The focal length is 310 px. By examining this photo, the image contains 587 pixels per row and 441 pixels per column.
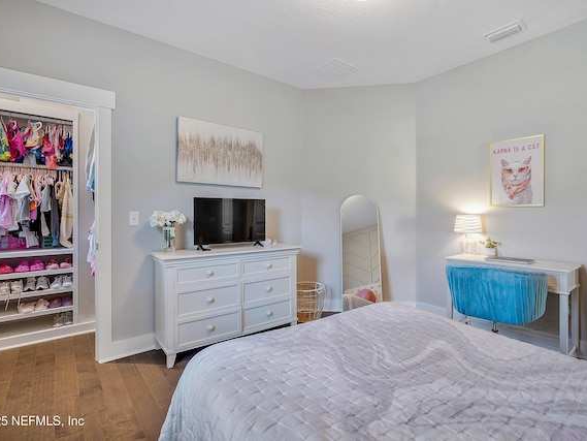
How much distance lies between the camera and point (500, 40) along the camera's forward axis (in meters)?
2.67

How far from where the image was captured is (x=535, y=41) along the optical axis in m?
2.64

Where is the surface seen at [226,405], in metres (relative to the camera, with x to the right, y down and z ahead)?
(-0.21, 0.57, 0.96)

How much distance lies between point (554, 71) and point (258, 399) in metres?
3.34

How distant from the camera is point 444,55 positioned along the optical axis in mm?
2945

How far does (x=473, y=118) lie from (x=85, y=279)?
432 centimetres

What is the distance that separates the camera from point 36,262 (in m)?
3.17

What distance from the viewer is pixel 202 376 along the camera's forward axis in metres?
1.13

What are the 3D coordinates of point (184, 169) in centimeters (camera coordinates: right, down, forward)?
(-100, -46, 285)

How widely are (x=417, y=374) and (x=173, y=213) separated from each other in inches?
85.4

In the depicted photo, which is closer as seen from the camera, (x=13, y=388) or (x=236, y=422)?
(x=236, y=422)

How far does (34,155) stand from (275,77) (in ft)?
8.57

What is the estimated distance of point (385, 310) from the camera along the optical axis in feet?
5.74

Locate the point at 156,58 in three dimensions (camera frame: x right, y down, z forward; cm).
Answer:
(-120, -141, 272)

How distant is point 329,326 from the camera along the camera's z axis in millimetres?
1514

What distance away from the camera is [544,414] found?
2.81ft

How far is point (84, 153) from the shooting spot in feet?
10.7

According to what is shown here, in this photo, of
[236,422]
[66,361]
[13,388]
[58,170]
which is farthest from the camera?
[58,170]

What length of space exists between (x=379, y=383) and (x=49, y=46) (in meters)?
3.01

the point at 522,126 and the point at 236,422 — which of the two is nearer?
the point at 236,422

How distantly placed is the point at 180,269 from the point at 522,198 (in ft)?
9.86

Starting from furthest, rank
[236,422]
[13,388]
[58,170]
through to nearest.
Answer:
[58,170]
[13,388]
[236,422]

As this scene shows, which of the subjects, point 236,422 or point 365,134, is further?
point 365,134
